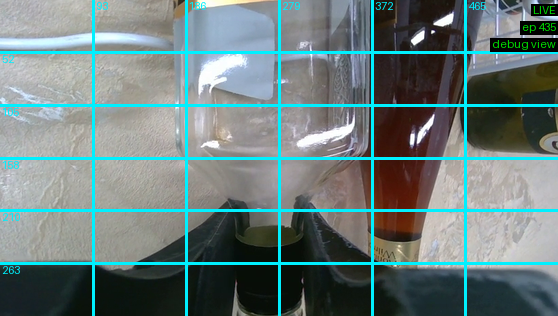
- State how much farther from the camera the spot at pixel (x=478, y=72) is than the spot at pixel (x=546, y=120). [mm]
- approximately 50 mm
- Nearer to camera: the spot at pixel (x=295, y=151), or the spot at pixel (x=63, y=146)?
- the spot at pixel (x=295, y=151)
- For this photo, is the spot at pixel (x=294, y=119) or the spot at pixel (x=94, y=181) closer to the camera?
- the spot at pixel (x=294, y=119)
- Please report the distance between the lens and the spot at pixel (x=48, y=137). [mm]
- approximately 127 mm
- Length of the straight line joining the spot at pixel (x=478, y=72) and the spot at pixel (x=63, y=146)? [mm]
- approximately 301 mm
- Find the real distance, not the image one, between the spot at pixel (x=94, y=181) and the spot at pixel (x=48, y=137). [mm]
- approximately 26 mm
